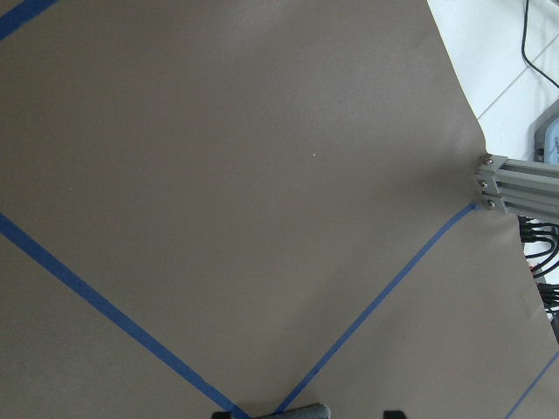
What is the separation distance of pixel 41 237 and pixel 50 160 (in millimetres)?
56

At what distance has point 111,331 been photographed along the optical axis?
326 millimetres

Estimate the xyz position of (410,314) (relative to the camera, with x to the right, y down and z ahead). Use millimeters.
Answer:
(158, 125, 489)

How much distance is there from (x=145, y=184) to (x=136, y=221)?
0.030 meters

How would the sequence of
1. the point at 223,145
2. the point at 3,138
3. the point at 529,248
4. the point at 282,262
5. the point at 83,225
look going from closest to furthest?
the point at 3,138 < the point at 83,225 < the point at 223,145 < the point at 282,262 < the point at 529,248

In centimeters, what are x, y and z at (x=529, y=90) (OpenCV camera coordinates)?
(39.9, -19.3, 64.3)

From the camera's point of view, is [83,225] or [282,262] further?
[282,262]

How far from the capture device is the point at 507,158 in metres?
0.459

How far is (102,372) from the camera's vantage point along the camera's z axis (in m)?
0.330

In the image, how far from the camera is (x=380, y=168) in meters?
0.412

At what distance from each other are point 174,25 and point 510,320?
590mm

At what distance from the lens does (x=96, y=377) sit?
1.080 ft

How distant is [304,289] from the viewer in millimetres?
405

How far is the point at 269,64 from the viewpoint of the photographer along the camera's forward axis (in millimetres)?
333

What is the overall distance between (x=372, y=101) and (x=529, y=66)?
0.408 metres

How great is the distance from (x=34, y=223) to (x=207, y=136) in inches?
5.47

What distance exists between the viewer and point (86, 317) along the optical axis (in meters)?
0.314

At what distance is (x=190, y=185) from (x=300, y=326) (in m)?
0.189

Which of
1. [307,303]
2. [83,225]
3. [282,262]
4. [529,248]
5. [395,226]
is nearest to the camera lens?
[83,225]

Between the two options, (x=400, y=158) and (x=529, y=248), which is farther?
(x=529, y=248)

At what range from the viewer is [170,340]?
0.352 metres

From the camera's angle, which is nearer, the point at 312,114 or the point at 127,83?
the point at 127,83

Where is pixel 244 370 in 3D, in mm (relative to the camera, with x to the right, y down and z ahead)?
(-35, 156, 395)
